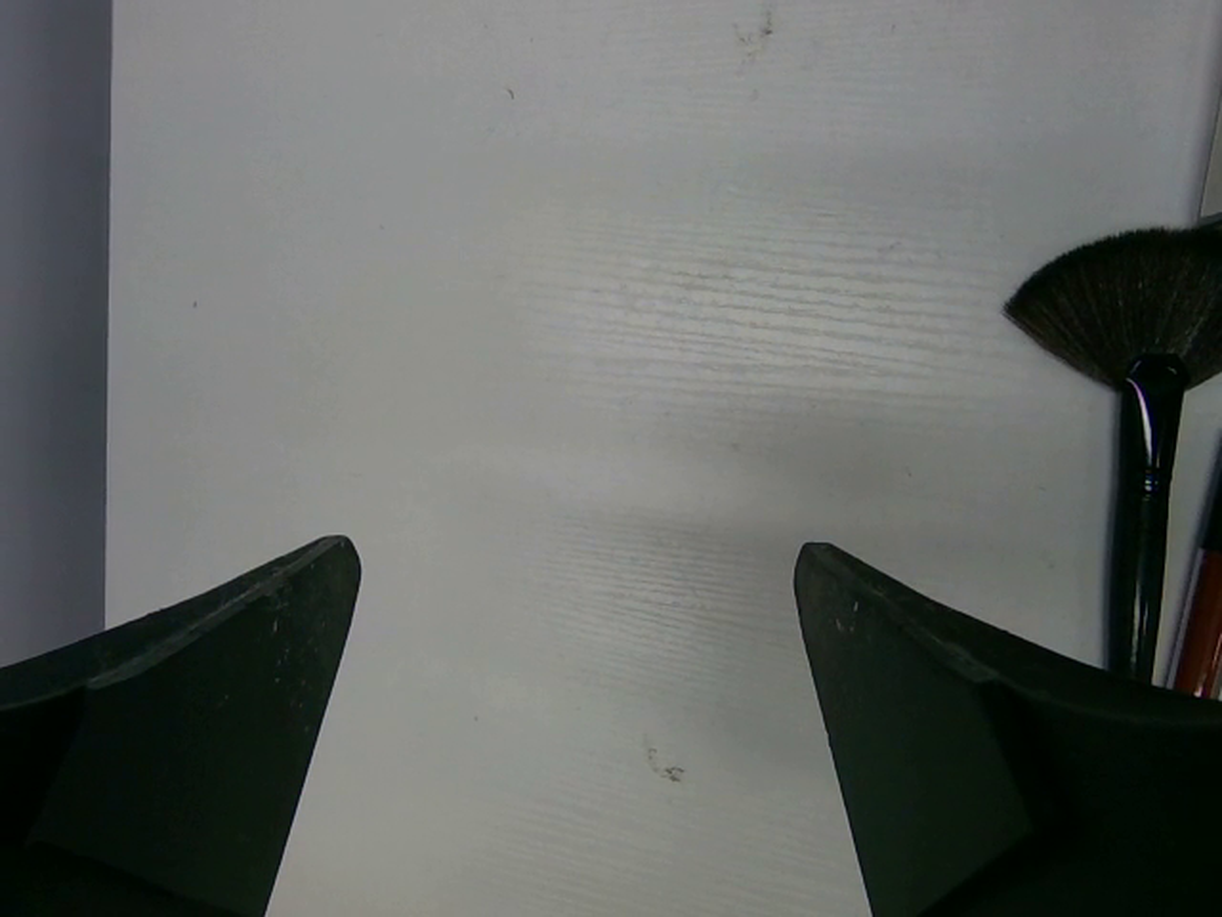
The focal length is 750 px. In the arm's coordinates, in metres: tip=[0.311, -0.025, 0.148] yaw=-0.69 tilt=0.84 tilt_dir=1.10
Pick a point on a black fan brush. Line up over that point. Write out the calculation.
Black fan brush: at (1127, 306)
Spot straight below the gripper: (674, 494)
Offset right in the picture ~ 0.142 m
Offset up in the picture ~ 0.063 m
Picture right, in the arm's axes = (cos(yaw), sin(yaw)) = (cos(-0.69), sin(-0.69)) = (0.771, -0.637)
Picture up, in the arm's axes = (-sin(yaw), cos(yaw)) = (0.637, 0.771)
Move = offset right * picture right + offset up * picture up = 0.142 * (0.771, -0.637) + 0.063 * (0.637, 0.771) = (0.150, -0.042) m
Goal = tip + move = (0.311, -0.025) + (0.150, -0.042) = (0.461, -0.067) m
Distance to move = sqrt(0.150**2 + (-0.042)**2) = 0.156 m
Lined up before moving (within 0.02 m)? 0.156 >= 0.02, so no
